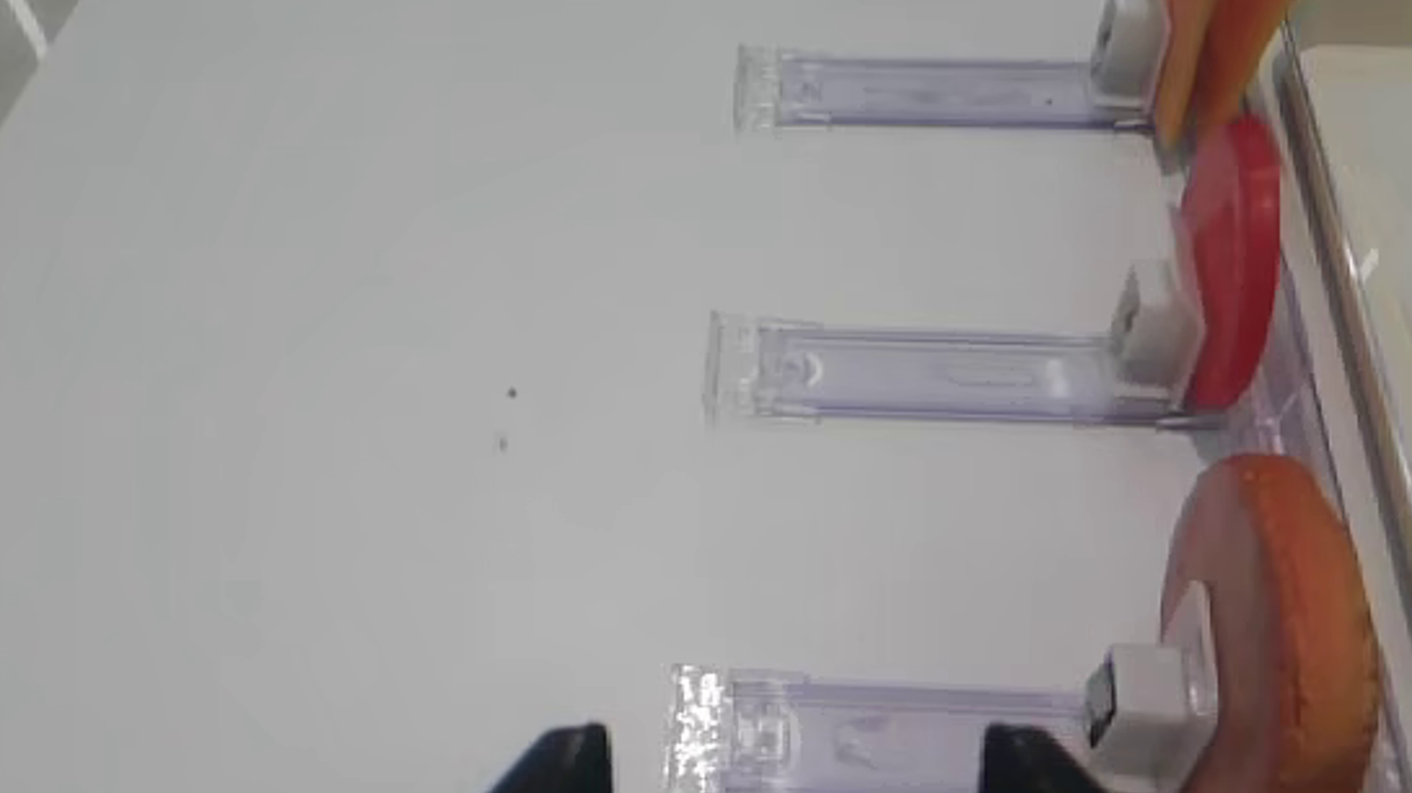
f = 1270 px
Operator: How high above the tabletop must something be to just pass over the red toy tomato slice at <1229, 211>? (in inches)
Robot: Around 3.1 in.
